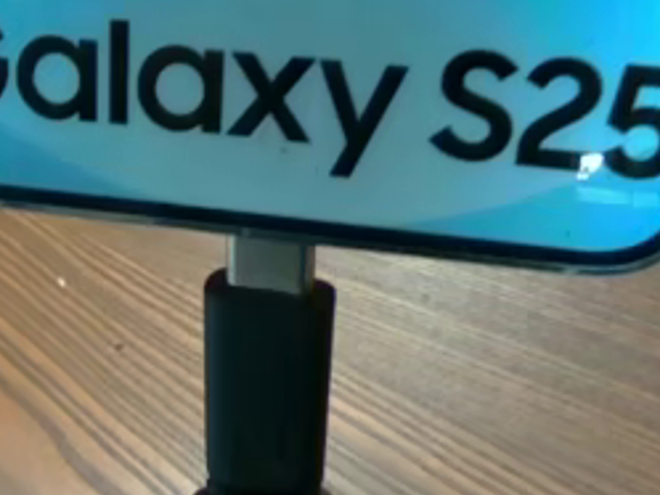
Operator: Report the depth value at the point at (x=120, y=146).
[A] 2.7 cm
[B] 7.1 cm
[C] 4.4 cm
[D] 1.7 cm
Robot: B
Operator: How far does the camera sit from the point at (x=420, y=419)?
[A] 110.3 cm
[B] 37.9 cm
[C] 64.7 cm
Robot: B
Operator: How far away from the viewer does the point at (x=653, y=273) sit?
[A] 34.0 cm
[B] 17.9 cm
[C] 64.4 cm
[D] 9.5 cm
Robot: A
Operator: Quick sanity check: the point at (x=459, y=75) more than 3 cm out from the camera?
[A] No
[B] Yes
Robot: B
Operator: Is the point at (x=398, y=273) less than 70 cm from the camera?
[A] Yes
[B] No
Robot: A
